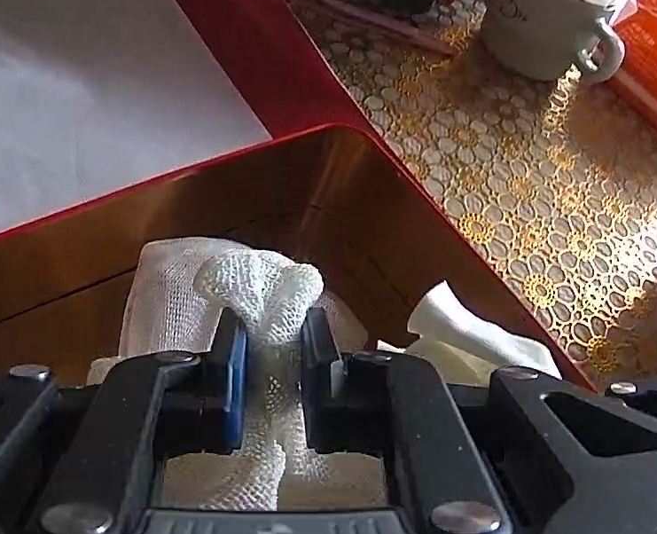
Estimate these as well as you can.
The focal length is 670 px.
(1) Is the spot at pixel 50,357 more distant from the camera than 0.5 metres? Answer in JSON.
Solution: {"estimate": false}
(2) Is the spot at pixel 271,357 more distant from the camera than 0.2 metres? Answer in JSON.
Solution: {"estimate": false}
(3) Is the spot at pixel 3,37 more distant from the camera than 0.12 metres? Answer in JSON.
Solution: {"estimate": true}
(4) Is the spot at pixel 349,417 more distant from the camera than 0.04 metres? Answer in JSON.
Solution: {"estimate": true}
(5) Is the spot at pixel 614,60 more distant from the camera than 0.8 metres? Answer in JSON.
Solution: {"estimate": false}
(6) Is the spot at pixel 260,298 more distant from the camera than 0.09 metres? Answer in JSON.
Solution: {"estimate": true}
